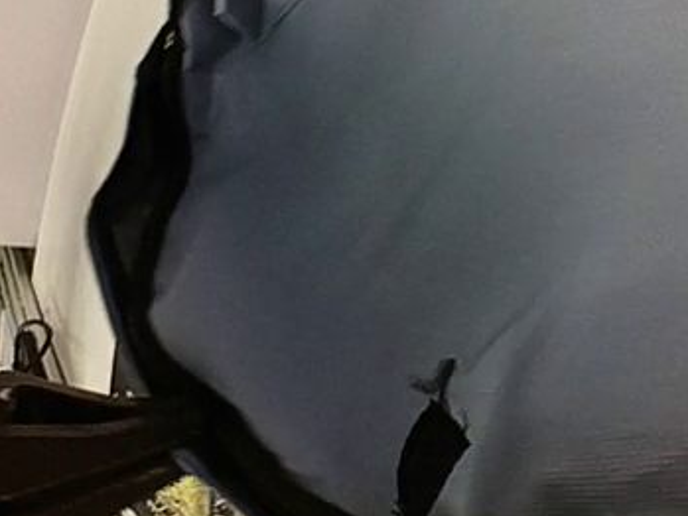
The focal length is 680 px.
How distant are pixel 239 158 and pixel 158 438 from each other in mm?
113

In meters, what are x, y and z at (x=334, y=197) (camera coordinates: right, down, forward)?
(-0.003, -0.018, 0.208)

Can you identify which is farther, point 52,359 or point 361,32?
point 52,359

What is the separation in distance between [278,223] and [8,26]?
1.306 ft

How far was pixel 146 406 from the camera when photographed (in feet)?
0.596

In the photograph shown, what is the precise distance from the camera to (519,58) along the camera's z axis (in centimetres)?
15.6

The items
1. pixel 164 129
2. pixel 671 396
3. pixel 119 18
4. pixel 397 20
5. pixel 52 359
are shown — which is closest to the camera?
pixel 671 396

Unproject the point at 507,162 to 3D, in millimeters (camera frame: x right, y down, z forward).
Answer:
(39, -23, 160)

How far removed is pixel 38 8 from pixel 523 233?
0.479m

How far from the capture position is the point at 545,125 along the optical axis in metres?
0.151

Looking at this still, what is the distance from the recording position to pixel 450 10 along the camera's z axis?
0.173m

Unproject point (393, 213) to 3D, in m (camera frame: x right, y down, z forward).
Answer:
(0.014, -0.012, 0.190)

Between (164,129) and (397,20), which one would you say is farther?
(164,129)

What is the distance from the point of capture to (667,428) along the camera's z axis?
125mm

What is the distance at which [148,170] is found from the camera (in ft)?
0.871

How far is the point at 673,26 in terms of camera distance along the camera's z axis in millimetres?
126

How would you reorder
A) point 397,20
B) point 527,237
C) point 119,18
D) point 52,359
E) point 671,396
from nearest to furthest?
point 671,396 < point 527,237 < point 397,20 < point 119,18 < point 52,359

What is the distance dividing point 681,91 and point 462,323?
0.078 meters

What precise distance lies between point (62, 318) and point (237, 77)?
0.357 m

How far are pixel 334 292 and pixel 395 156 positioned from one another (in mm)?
44

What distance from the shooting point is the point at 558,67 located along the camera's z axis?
0.484ft

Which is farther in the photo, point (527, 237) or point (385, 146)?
point (385, 146)

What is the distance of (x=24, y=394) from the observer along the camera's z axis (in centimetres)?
18.8
